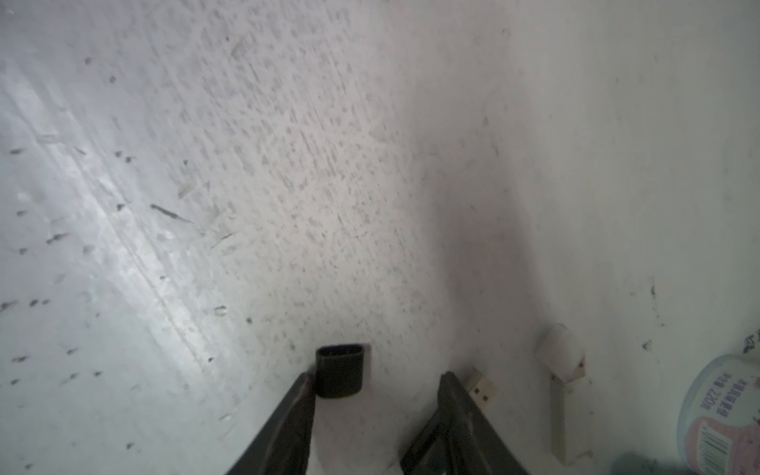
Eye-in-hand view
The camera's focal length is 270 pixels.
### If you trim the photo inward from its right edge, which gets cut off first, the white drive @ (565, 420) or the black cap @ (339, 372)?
The white drive.

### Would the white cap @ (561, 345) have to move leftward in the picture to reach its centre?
Yes.

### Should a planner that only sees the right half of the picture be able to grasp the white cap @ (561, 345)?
Yes.

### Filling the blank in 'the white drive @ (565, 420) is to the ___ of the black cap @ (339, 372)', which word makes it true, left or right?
Right.

